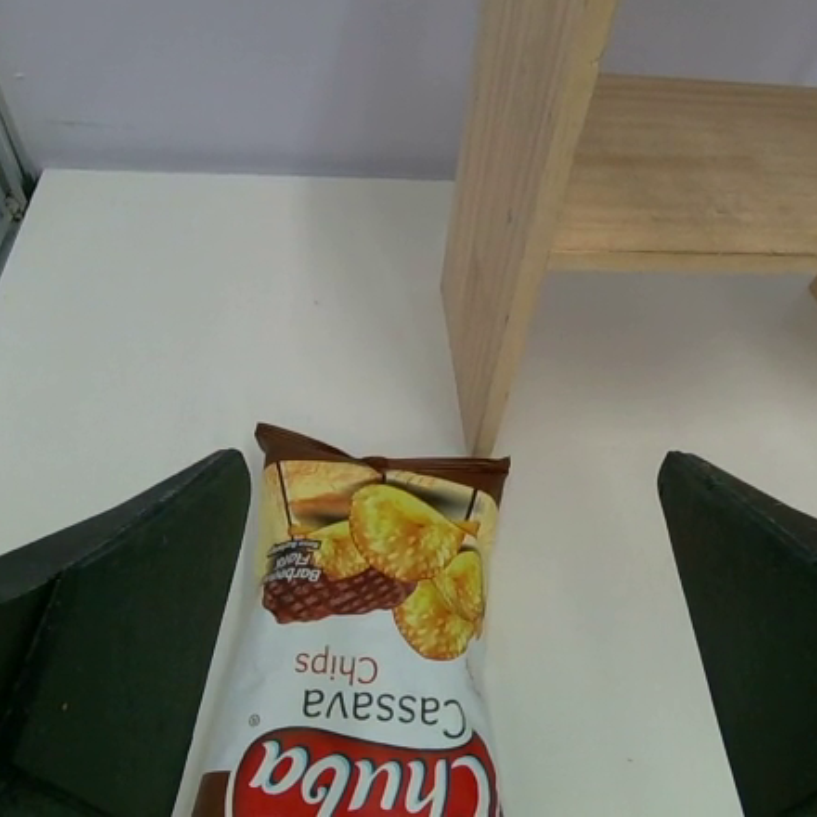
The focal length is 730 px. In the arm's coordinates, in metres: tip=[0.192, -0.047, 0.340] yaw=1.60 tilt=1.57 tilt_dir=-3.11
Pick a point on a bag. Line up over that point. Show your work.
Bag: pixel (351, 713)
Going straight down, the gripper lands at: (396, 769)
Offset right in the image ≈ -0.023 m
Offset up in the image ≈ 0.023 m
Image right, in the arm's axes = (cos(yaw), sin(yaw)) = (cos(1.60), sin(1.60)) = (-0.029, 1.000)
Image up, in the arm's axes = (-sin(yaw), cos(yaw)) = (-1.000, -0.029)
Move = offset right × image right + offset up × image up = -0.023 × (-0.029, 1.000) + 0.023 × (-1.000, -0.029) = (-0.022, -0.024) m
New position = tip + move = (0.192, -0.047) + (-0.022, -0.024) = (0.170, -0.071) m
Length of the move = √((-0.022)² + (-0.024)²) = 0.033 m
Lined up already (within 0.02 m)? 0.033 ≥ 0.02, so no
